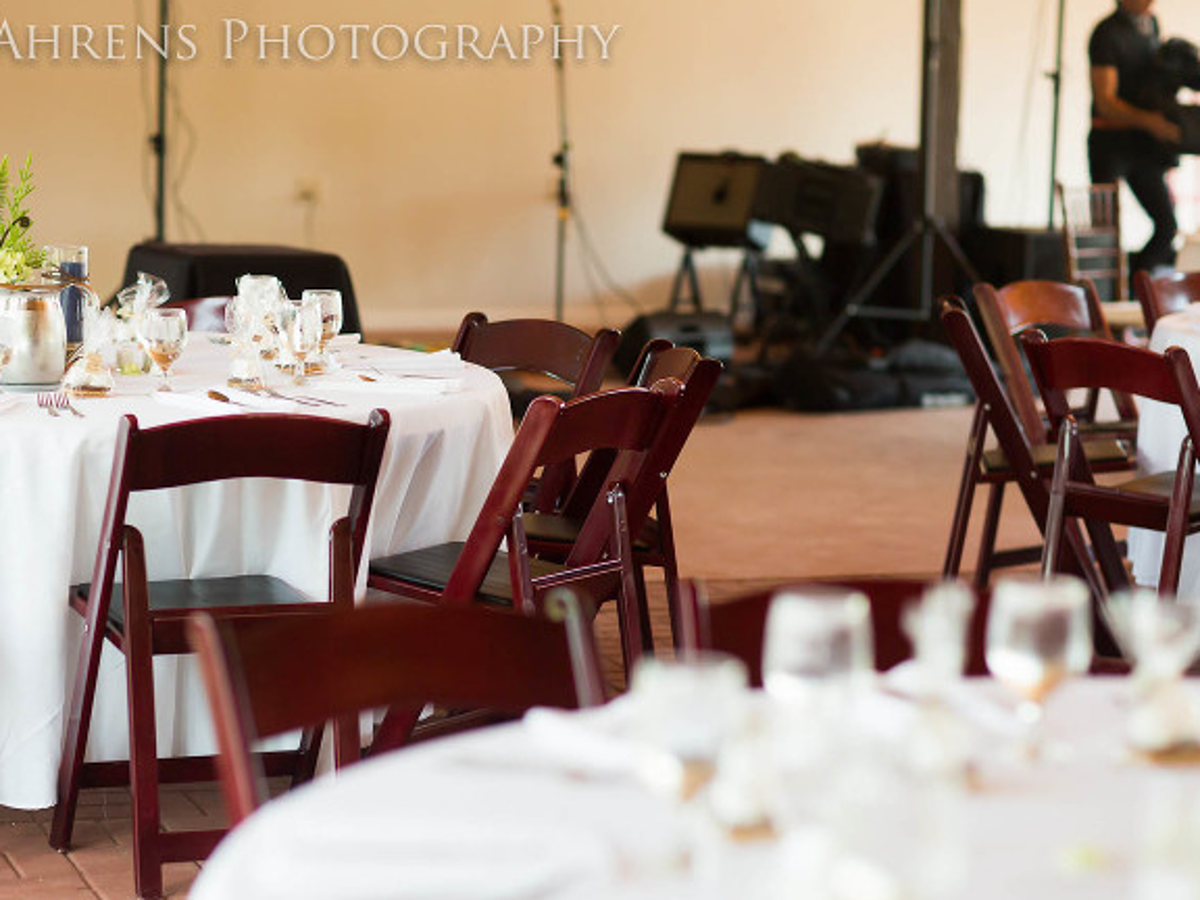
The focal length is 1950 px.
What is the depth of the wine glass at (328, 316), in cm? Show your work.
Endpoints: (307, 289), (331, 343)
Actual span ≈ 12.3 cm
Span in pixels = √((331 − 307)² + (343 − 289)²) = 59 px
Depth = focal length × actual span ÷ span in pixels = 1950 × 12.3 ÷ 59 = 406.5 cm
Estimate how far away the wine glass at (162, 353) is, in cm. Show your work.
Endpoints: (163, 308), (163, 391)
Actual span ≈ 16.1 cm
Span in pixels = 391 − 308 = 83 px
Depth = focal length × actual span ÷ span in pixels = 1950 × 16.1 ÷ 83 = 378.3 cm
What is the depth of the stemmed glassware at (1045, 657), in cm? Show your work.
Endpoints: (1025, 581), (1033, 760)
Actual span ≈ 14.8 cm
Span in pixels = √((1033 − 1025)² + (760 − 581)²) = 179 px
Depth = focal length × actual span ÷ span in pixels = 1950 × 14.8 ÷ 179 = 161.2 cm
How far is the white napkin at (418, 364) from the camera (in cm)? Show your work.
Endpoints: (361, 360), (465, 367)
Actual span ≈ 22.8 cm
Span in pixels = √((465 − 361)² + (367 − 360)²) = 104 px
Depth = focal length × actual span ÷ span in pixels = 1950 × 22.8 ÷ 104 = 427.5 cm
